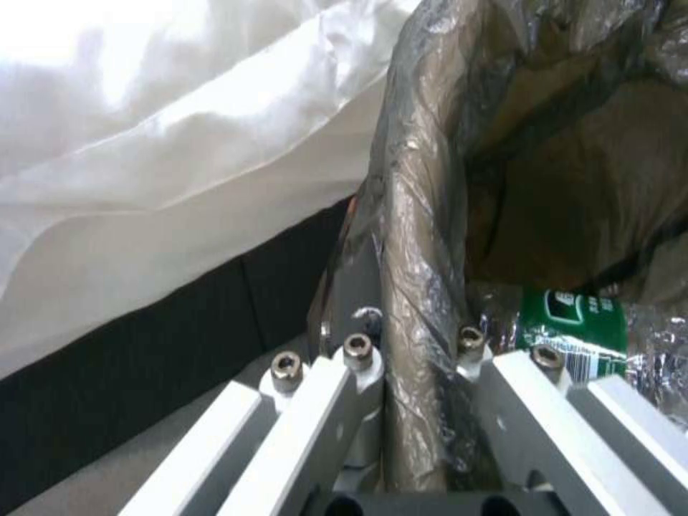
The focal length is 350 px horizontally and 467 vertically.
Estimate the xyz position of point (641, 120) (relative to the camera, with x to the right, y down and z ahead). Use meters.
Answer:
(0.138, -0.048, 0.161)

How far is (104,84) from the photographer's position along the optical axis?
0.170 metres

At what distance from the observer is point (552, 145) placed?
17.3 centimetres

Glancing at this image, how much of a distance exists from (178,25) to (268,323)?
0.294 m

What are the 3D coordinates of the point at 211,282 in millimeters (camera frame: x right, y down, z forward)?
(-138, 17, 369)

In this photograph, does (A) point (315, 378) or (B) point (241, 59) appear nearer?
(A) point (315, 378)

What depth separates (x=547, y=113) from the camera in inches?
6.21

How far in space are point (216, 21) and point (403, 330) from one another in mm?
163

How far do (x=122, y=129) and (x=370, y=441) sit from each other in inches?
6.78

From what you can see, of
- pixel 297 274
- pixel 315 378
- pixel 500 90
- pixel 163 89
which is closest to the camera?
pixel 315 378

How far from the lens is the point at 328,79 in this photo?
22.3cm

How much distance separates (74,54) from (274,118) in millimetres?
99

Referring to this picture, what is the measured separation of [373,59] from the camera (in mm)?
234

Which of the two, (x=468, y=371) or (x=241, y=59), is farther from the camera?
(x=241, y=59)

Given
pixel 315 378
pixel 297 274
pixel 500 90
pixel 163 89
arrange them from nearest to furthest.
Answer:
pixel 315 378, pixel 500 90, pixel 163 89, pixel 297 274

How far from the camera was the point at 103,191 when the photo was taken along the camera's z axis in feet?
0.631

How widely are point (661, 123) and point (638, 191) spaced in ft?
0.100

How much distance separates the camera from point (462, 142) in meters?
0.128

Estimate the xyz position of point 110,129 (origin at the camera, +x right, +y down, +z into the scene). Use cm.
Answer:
(-11.9, -5.0, 17.8)

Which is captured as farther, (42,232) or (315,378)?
(42,232)

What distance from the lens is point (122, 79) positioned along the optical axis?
17.2cm

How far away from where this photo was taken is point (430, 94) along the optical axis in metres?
0.113
